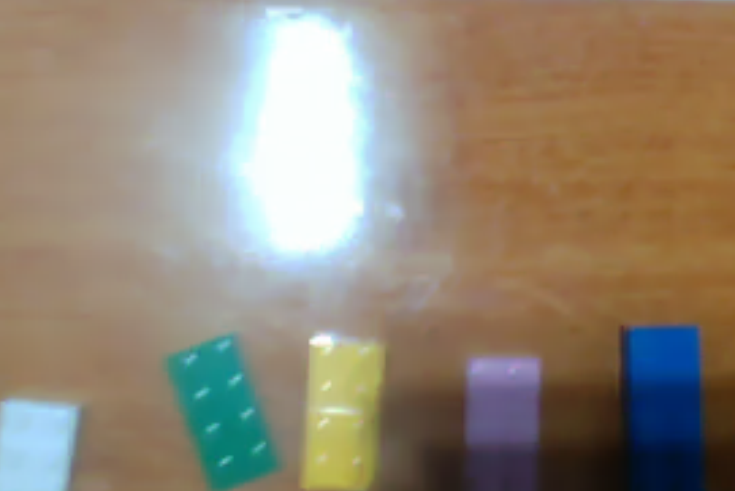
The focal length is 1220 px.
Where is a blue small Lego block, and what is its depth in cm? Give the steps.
Pixel: (657, 348)
Edges: (628, 437), (701, 435)
Size in the image = √((701 − 628)² + (437 − 435)²) = 73 px
True size ≈ 1.7 cm
Depth = focal length × true size / size in the image = 1220 × 1.7 / 73 = 28.4 cm
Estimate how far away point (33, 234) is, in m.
0.28
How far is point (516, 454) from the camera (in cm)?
27.3
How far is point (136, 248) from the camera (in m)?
0.28
